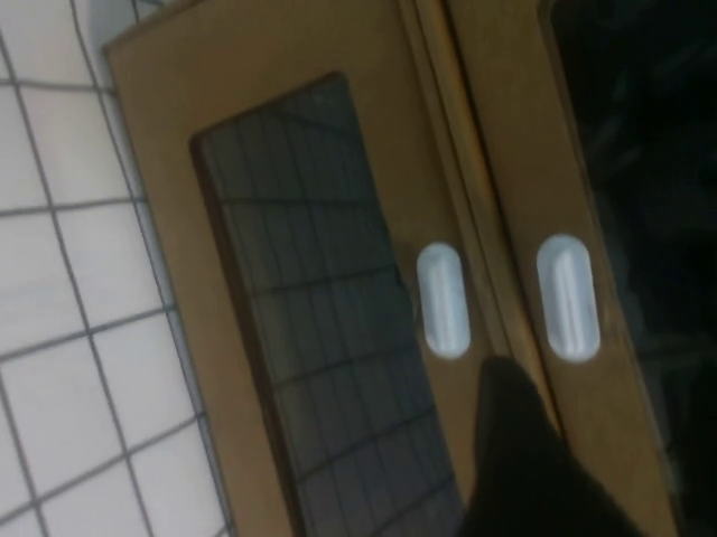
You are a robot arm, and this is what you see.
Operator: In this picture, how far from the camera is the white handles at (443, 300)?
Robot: Around 23.9 cm.
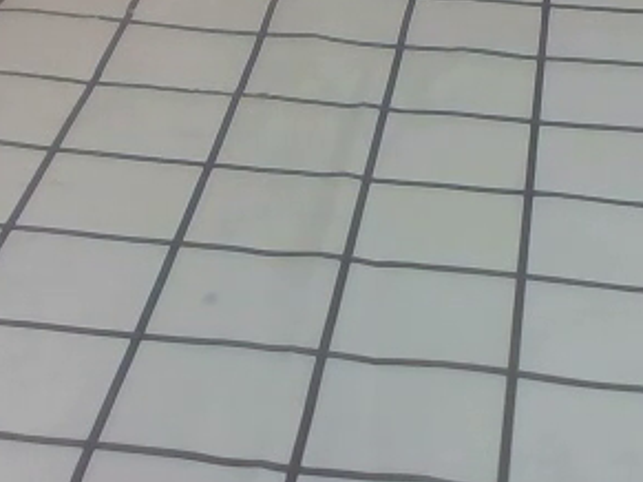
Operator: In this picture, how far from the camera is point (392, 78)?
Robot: Around 41.3 cm.
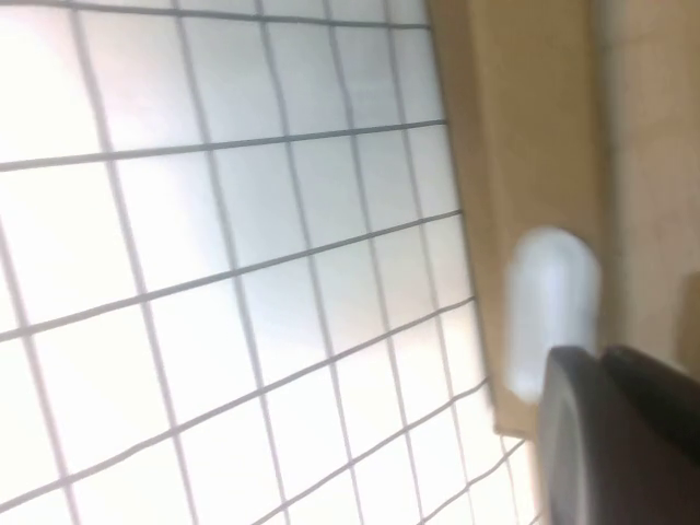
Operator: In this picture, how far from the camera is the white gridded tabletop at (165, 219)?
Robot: Around 23.9 cm.
